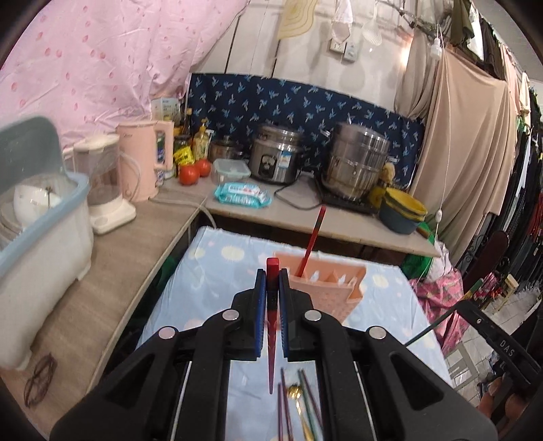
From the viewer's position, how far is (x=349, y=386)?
4.0 centimetres

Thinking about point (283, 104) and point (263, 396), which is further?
point (283, 104)

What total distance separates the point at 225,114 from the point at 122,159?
30.32 inches

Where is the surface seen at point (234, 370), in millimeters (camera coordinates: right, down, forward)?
(-62, 251, 277)

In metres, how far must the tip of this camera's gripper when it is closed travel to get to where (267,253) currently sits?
0.440

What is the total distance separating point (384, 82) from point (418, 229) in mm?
944

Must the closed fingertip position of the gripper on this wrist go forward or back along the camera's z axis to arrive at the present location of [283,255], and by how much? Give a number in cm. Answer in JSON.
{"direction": "forward", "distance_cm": 22.6}

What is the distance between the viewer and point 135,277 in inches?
13.21

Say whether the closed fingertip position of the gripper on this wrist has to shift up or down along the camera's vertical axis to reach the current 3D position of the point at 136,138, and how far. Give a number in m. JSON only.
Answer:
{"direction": "up", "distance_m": 0.265}

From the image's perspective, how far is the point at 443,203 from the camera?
1066 millimetres

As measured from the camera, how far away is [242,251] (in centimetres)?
54.5

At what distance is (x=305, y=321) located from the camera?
0.238 feet

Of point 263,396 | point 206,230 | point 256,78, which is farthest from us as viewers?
point 256,78

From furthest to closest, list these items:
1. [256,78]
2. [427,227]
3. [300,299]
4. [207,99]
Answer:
[427,227], [207,99], [256,78], [300,299]

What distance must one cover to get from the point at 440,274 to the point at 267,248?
3.220 ft

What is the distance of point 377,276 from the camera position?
582 mm

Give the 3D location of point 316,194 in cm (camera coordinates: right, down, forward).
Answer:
(21.8, -12.4, 99.7)

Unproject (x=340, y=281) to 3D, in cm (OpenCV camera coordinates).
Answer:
(13.8, 12.5, 39.4)

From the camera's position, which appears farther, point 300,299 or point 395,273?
point 395,273

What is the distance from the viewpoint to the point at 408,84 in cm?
89.9

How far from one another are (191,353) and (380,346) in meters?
0.067

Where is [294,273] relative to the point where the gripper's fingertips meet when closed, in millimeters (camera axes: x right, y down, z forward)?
(42, 64, 244)

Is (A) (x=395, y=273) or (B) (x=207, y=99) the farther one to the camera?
(B) (x=207, y=99)

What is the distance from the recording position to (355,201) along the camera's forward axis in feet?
2.946

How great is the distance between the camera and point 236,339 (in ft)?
0.224

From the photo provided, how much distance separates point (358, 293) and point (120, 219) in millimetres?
582

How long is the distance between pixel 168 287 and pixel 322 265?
0.322 metres
